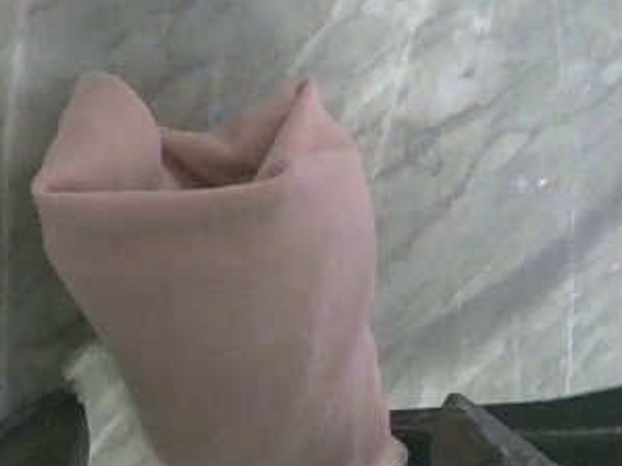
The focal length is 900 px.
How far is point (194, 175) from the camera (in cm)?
12.6
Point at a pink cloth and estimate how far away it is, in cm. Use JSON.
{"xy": [209, 229], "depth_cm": 11.2}
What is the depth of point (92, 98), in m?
0.12
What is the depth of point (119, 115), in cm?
12.1
